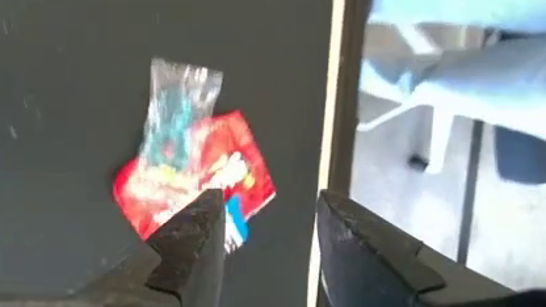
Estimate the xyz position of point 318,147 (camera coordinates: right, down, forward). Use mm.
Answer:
(30, -4, 295)

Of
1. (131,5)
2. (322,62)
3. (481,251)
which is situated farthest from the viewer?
(481,251)

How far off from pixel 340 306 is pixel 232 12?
0.638ft

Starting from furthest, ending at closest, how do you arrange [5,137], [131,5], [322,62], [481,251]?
1. [481,251]
2. [322,62]
3. [131,5]
4. [5,137]

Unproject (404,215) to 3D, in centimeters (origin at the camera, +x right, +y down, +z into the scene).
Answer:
(49.4, 23.5, 166.5)

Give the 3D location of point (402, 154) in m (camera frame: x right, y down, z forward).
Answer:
(0.468, 0.001, 1.599)

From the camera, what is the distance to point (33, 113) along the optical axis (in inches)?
7.61

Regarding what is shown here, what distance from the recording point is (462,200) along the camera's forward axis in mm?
1858

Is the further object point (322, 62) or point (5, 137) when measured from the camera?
point (322, 62)

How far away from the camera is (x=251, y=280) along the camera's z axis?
0.28 metres

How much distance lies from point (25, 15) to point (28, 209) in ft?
0.30

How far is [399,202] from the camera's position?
5.371 feet

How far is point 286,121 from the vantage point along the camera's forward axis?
0.909ft

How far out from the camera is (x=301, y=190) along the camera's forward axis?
293 millimetres

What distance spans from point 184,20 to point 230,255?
0.474 ft

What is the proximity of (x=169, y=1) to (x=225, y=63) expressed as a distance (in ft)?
0.15

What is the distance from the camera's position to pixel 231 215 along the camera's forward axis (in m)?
0.25

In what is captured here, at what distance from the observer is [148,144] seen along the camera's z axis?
0.22 metres

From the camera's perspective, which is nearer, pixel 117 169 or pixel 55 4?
pixel 55 4

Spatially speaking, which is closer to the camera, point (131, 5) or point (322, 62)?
point (131, 5)

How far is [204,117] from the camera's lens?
236 millimetres

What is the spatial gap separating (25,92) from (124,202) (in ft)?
0.24

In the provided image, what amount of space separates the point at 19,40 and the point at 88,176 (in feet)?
0.24
